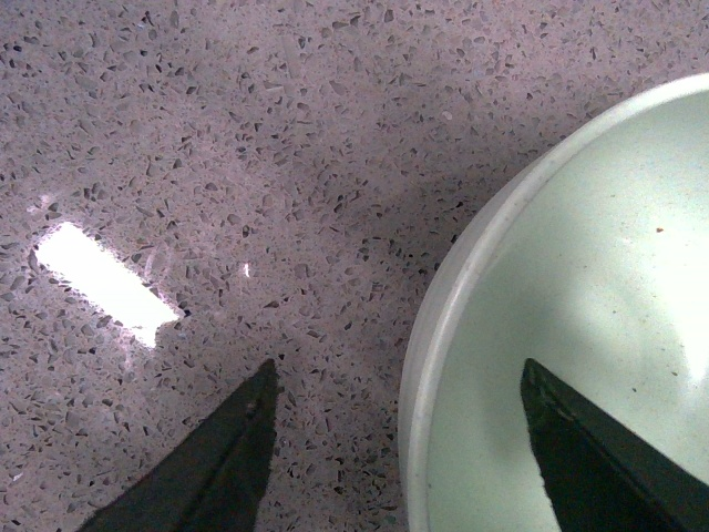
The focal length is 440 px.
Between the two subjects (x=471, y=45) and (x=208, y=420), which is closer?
(x=208, y=420)

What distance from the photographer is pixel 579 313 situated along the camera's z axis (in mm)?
131

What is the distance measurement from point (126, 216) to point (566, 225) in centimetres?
11.4

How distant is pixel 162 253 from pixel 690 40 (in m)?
0.18

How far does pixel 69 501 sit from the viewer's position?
0.11 m

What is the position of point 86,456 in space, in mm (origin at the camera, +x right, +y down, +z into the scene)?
(-65, 45, 106)

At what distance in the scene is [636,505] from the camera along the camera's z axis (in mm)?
66

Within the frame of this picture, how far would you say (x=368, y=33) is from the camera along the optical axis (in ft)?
0.40

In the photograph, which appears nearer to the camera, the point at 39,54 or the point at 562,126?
the point at 39,54

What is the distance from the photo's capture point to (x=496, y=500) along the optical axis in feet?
0.38

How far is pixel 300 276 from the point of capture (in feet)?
0.39

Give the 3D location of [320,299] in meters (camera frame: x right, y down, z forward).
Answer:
(-0.009, 0.008, 0.119)

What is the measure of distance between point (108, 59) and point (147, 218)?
0.132ft

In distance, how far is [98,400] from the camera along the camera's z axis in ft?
0.35

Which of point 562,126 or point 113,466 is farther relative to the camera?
point 562,126

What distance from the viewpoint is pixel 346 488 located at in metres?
0.12

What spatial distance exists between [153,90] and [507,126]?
0.10m

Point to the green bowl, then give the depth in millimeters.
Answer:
(587, 288), 130 millimeters
